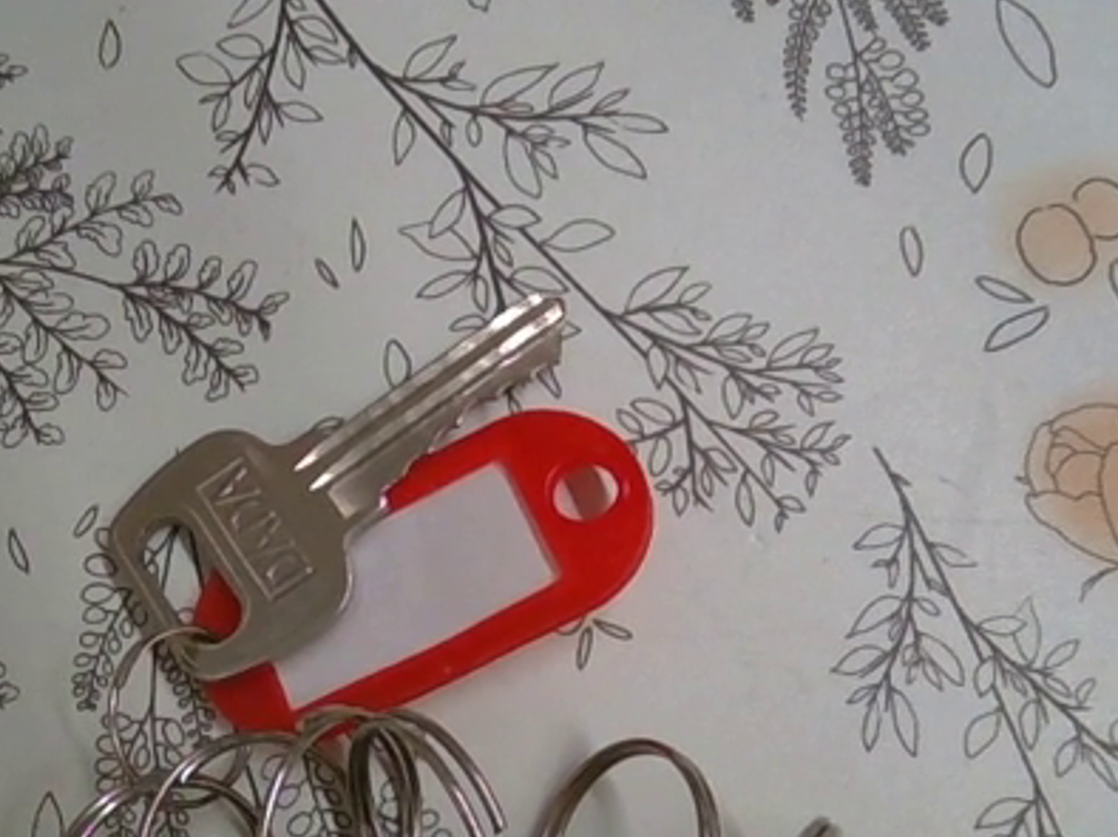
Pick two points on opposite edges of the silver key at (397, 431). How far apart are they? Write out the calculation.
True size ~ 5.4 cm
Endpoints: (151, 617), (564, 307)
Size in the image = sqrt((564 - 151)**2 + (617 - 307)**2) = 516 px
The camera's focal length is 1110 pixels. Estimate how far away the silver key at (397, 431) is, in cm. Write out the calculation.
Distance from the camera = focal length * true size / size in the image = 1110 * 5.4 / 516 = 11.6 cm
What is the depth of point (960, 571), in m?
0.111
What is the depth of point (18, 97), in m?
0.124
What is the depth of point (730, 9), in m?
0.120
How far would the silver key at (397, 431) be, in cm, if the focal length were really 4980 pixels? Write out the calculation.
Distance from the camera = focal length * true size / size in the image = 4980 * 5.4 / 516 = 52.1 cm
